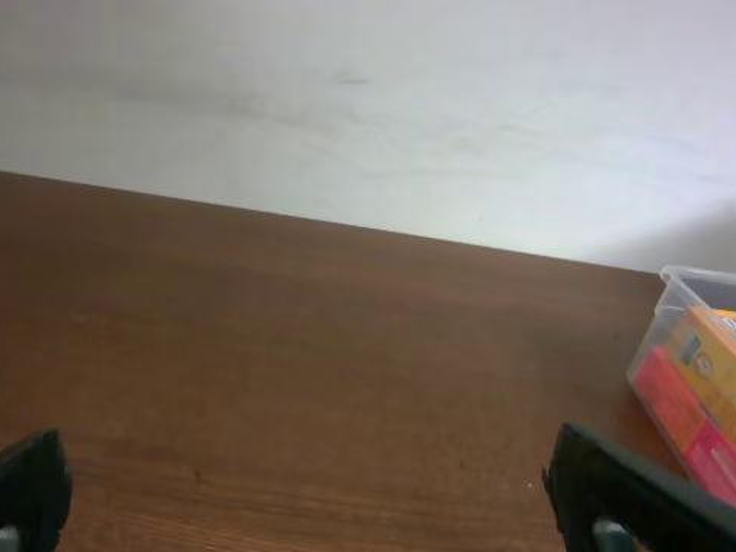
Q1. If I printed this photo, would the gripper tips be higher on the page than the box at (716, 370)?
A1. No.

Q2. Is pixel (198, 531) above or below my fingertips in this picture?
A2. Below.

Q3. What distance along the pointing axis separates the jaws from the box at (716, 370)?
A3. 19.4 cm.

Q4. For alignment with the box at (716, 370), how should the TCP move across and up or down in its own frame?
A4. Right: 26.5 cm, down: 12.5 cm.

